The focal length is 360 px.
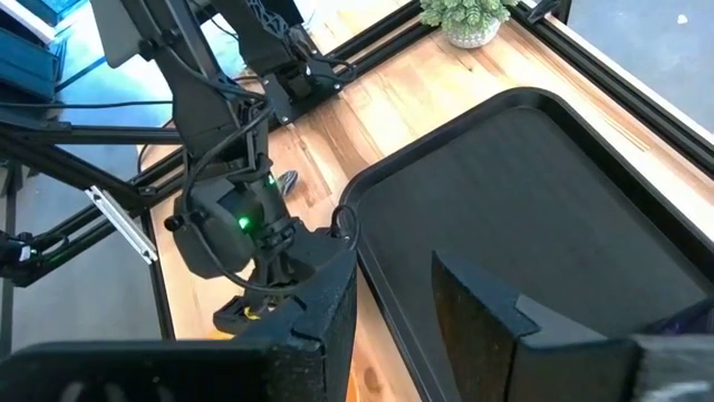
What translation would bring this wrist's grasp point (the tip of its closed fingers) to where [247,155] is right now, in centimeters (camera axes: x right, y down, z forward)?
(-12.0, -6.3, 23.2)

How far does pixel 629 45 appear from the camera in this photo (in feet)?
5.018

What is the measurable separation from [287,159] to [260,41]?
19.2 centimetres

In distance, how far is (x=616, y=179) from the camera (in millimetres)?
453

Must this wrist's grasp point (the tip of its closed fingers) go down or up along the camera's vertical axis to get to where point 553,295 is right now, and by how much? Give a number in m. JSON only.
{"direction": "down", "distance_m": 0.090}

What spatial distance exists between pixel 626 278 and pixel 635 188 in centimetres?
11.1

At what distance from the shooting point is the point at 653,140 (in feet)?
1.523

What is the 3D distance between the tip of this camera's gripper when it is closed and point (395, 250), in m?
0.398

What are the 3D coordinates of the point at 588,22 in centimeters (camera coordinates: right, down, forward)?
(102.9, -82.3, 163.5)

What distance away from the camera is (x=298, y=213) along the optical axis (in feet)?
1.885

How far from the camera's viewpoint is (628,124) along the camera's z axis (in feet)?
1.577

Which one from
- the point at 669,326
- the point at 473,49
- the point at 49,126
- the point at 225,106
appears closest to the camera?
the point at 225,106

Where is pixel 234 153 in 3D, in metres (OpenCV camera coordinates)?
(-0.121, -0.047, 0.342)

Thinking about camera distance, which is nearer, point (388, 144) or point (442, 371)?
point (442, 371)

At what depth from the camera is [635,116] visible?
0.481 m

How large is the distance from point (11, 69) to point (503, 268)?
10.893ft

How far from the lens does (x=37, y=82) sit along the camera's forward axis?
251.4 centimetres

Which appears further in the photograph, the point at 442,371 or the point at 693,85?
the point at 693,85

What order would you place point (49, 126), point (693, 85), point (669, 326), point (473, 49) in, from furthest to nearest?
point (693, 85)
point (473, 49)
point (49, 126)
point (669, 326)

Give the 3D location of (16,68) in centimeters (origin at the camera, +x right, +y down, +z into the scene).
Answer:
(-234.9, -90.9, 243.0)

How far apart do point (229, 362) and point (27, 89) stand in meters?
3.366

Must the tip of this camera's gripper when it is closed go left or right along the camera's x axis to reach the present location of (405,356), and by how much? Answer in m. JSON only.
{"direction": "right", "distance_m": 0.040}

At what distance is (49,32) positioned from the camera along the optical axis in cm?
287.5

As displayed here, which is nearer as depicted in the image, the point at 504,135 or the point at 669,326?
the point at 669,326

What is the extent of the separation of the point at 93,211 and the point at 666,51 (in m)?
2.032

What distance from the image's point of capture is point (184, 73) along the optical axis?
0.323 metres

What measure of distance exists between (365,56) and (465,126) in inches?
9.50
